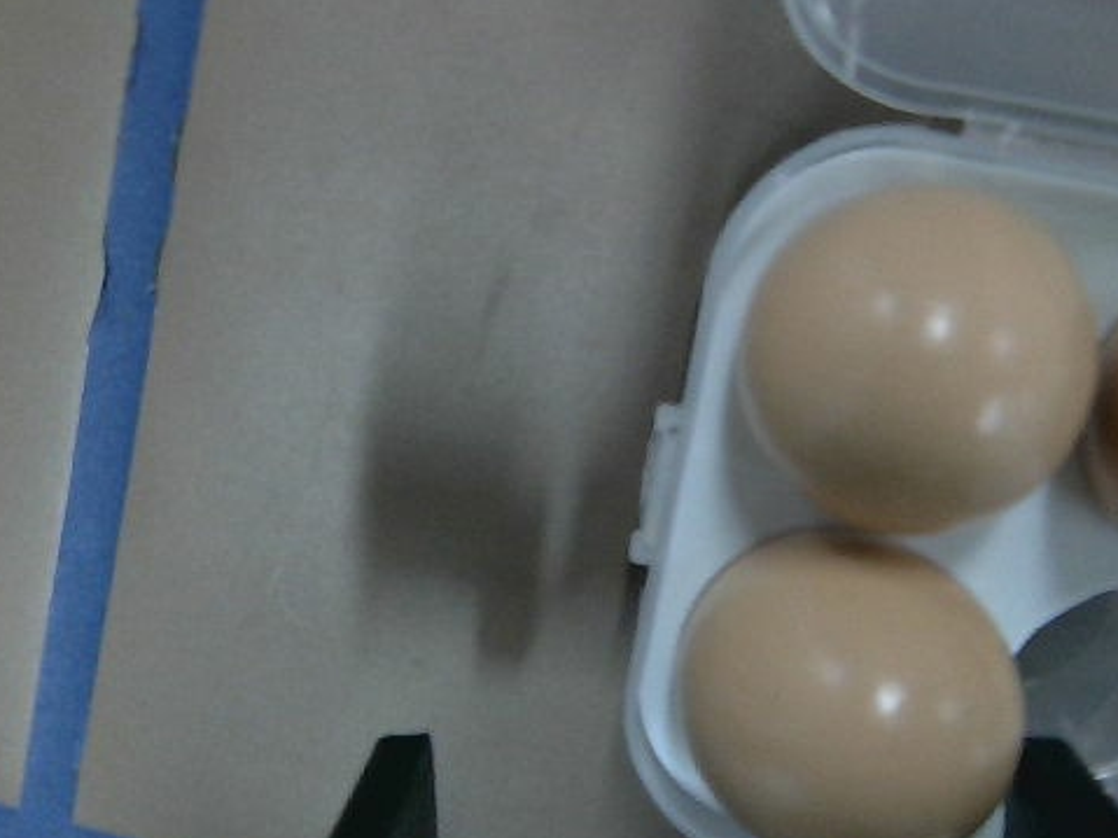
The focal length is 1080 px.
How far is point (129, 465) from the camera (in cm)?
18.8
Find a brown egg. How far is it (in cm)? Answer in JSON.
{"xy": [853, 694], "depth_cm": 13.3}
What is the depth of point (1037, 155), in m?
0.149
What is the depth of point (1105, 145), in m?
0.156
